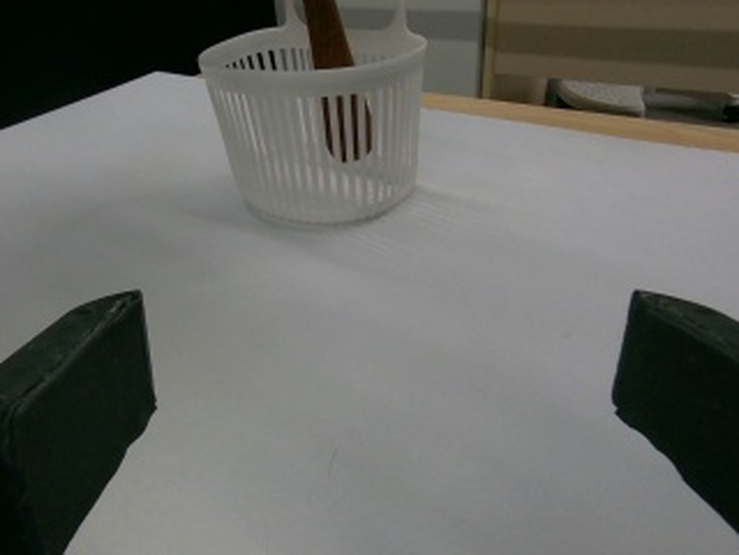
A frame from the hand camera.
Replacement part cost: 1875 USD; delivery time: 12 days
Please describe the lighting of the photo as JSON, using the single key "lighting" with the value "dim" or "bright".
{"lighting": "dim"}
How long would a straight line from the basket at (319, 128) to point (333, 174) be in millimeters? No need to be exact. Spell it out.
thirty-three millimetres
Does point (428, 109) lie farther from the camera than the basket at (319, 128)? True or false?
true
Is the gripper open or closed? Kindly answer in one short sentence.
The gripper is open.
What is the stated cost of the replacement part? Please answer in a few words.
1875 USD
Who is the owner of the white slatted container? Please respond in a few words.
The photo cannot tell.
